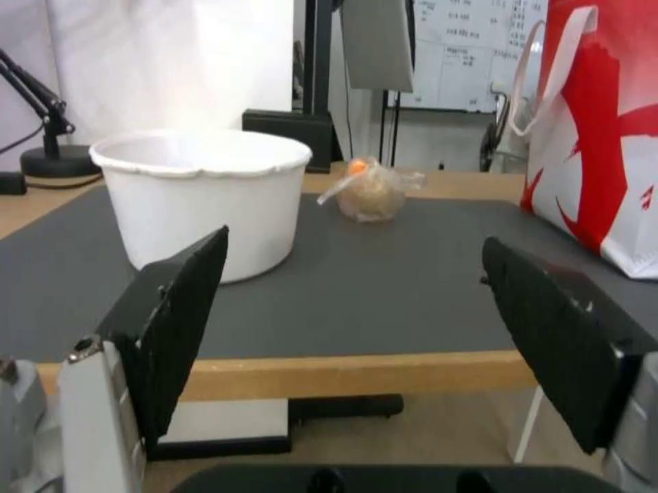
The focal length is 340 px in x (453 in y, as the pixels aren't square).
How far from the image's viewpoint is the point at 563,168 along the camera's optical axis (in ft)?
1.566

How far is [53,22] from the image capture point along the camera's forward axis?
73.3 centimetres

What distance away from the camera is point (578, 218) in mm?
459

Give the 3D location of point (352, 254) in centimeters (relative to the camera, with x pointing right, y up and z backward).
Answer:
(2.8, -0.8, -41.0)

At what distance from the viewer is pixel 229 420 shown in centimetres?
111.6

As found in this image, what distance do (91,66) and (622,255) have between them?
1032 mm

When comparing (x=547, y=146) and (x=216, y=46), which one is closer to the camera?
(x=547, y=146)

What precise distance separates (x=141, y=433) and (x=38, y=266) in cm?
35.6

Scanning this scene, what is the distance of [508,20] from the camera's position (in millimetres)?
2823

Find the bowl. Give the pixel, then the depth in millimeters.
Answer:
(202, 198), 285 millimeters

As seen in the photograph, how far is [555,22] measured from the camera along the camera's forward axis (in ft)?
1.521

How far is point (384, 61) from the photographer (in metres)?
1.891

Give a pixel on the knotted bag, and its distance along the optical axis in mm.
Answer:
(370, 190), 476 mm

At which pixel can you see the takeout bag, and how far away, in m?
(597, 130), 0.419 m

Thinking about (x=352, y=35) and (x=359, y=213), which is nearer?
(x=359, y=213)

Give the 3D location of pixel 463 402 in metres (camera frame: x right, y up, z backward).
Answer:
(0.564, -0.497, -1.392)

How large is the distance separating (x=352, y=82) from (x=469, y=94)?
4.510 ft

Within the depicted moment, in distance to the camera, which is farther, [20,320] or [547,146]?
[547,146]

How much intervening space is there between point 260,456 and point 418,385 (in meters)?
1.033

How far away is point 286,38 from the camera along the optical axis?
79.2 centimetres
